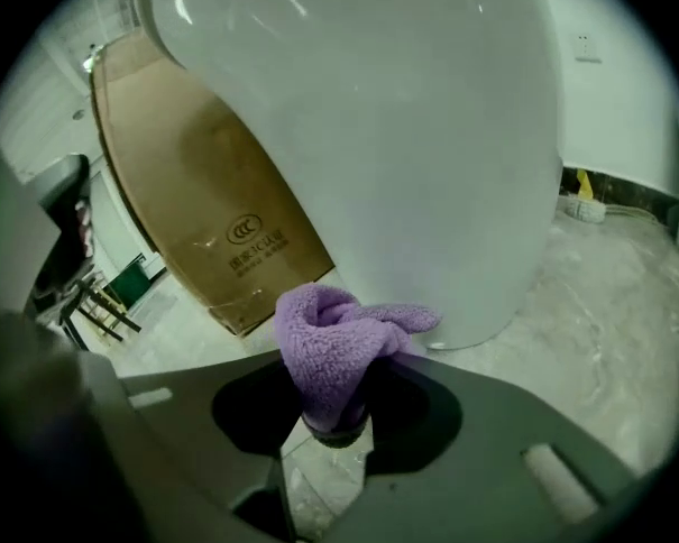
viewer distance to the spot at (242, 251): 0.269 m
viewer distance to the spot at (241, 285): 0.284 m
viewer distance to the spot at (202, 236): 0.222 m
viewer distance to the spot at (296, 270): 0.345 m
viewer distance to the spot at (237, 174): 0.227 m
